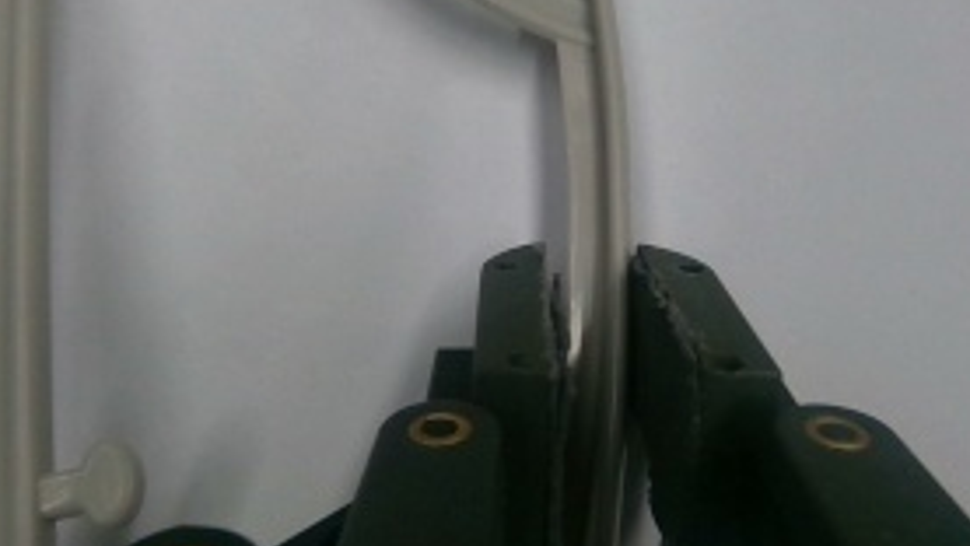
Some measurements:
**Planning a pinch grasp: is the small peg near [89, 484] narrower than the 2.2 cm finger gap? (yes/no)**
yes

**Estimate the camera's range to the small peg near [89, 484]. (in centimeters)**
about 8.1 cm

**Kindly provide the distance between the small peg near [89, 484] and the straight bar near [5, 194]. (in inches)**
about 1.5 in

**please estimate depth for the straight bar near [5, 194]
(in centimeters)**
about 9.2 cm

